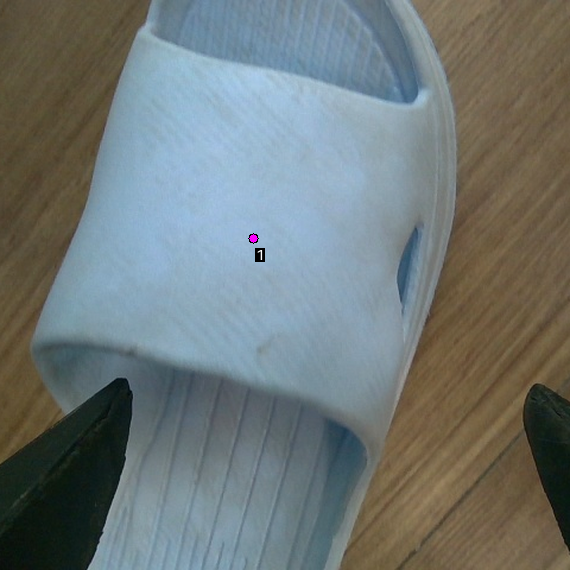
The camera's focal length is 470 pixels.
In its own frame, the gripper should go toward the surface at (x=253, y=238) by 2 cm left and 3 cm up.
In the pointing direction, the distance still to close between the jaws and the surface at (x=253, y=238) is 1 cm.
